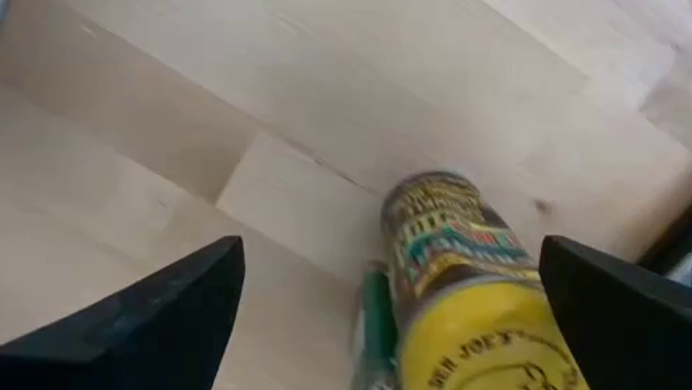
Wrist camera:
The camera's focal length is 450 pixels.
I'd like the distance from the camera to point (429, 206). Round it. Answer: Somewhere near 17 cm.
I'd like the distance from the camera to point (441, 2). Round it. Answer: Somewhere near 18 cm.
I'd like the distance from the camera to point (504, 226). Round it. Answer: Somewhere near 17 cm.
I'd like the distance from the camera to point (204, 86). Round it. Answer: Somewhere near 20 cm.
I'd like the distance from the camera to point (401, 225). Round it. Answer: Somewhere near 17 cm.
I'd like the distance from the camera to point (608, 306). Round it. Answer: Somewhere near 8 cm.
